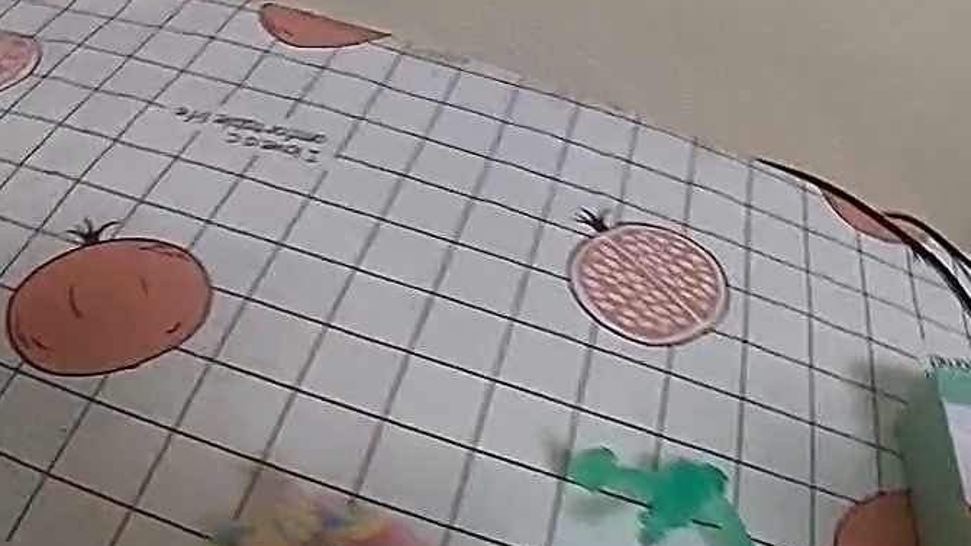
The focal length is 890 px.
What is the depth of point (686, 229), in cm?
37.0
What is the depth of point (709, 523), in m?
0.277
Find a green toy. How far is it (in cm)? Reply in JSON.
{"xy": [661, 501], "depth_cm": 26.8}
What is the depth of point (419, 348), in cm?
29.6
